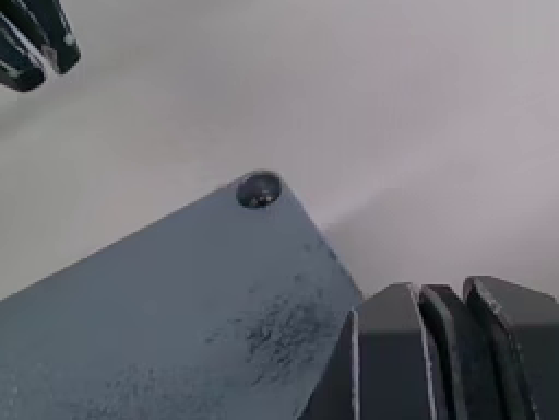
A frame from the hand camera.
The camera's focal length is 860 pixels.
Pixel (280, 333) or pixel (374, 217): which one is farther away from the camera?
pixel (374, 217)
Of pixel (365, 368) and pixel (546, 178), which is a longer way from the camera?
pixel (546, 178)
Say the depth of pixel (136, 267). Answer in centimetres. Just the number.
13.5
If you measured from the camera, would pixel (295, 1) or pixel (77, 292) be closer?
pixel (77, 292)
